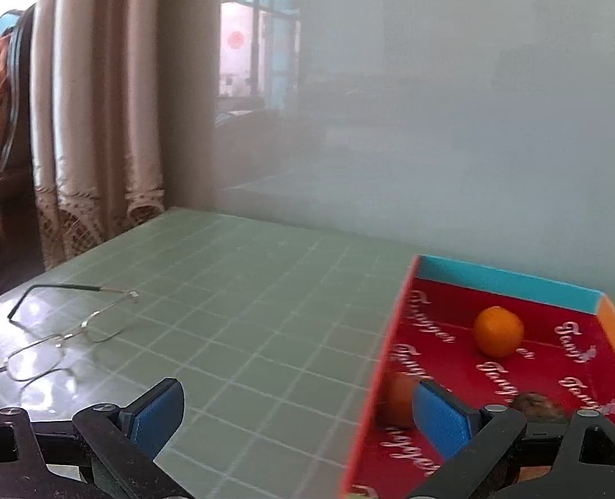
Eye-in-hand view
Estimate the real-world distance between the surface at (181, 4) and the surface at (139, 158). 25.5 centimeters
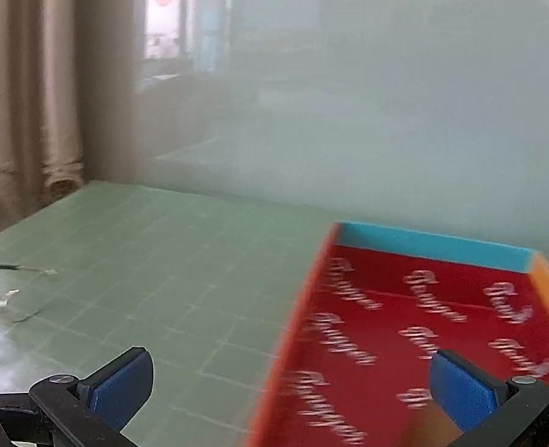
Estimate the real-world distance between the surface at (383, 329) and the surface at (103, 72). 53.7 centimeters
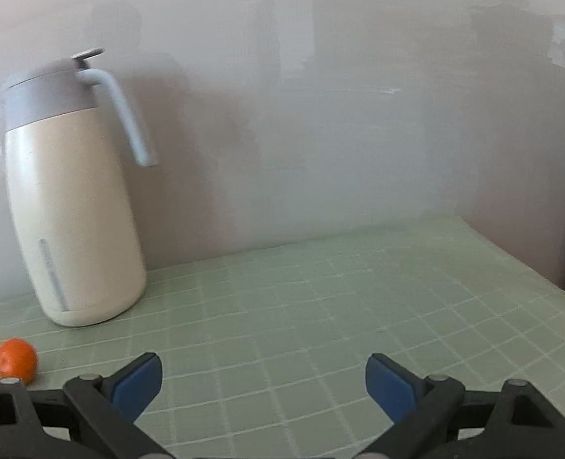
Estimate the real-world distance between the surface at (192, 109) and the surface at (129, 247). 18.2 centimeters
